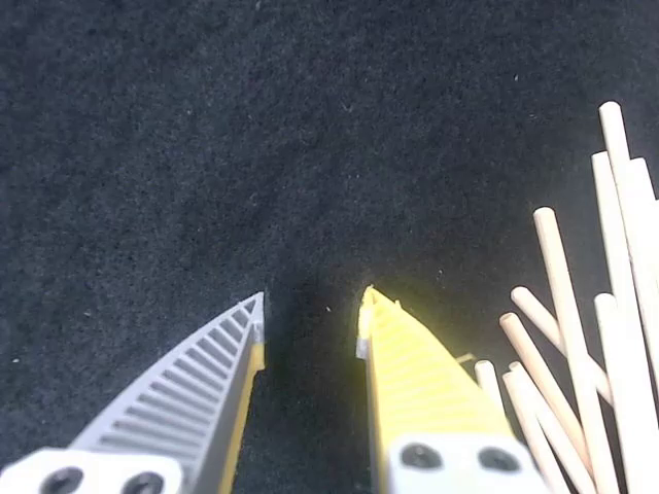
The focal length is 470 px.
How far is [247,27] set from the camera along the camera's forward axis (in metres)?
0.139

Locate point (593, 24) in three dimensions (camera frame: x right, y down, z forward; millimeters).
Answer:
(88, -70, 150)

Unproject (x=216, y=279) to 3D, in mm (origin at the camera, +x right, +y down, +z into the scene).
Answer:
(-30, 11, 137)

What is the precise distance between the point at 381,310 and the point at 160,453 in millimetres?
63

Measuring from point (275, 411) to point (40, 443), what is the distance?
66mm

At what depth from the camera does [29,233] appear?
13.3 centimetres

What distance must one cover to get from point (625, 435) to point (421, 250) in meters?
0.085

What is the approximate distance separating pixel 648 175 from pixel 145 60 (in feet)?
0.521

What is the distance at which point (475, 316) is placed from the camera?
14.4 centimetres

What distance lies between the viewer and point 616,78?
150 millimetres

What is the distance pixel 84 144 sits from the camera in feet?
0.441

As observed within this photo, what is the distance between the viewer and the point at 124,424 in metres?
0.083

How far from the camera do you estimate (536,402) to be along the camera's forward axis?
144mm

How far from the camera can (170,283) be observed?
13.6 centimetres

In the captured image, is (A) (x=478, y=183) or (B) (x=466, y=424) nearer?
(B) (x=466, y=424)

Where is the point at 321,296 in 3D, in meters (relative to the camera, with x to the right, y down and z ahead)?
(0.001, 0.017, 0.140)

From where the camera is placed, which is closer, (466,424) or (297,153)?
(466,424)

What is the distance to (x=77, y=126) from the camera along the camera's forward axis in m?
0.134

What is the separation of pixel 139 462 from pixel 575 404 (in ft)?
0.428
